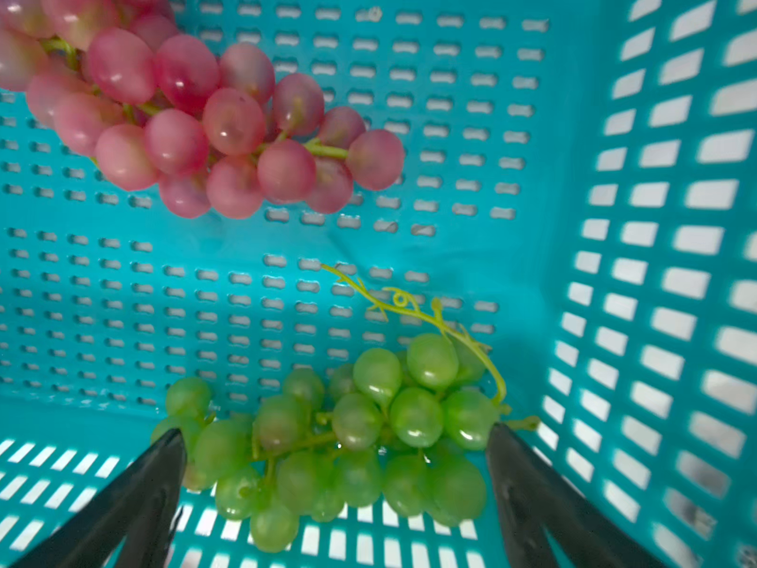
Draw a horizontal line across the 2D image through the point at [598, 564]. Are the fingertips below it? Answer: no
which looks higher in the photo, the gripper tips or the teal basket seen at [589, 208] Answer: the teal basket seen at [589, 208]
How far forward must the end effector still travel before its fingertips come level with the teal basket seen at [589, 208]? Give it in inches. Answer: 2.1
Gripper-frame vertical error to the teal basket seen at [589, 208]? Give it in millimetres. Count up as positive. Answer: +56
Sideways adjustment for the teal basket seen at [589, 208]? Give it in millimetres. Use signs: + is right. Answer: +94
